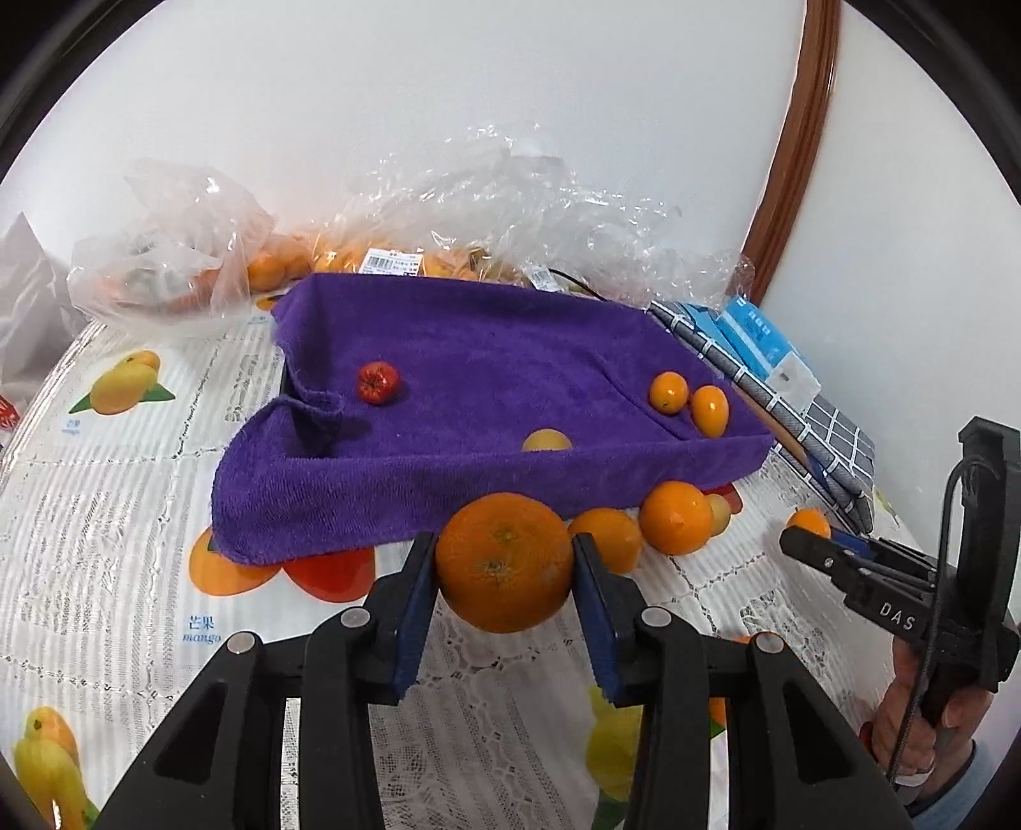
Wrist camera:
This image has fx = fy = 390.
From the viewpoint of this photo, the large orange at (505, 562) is 9.9 cm away.
Measured across, the large orange at (505, 562) comes to 3.8 cm.
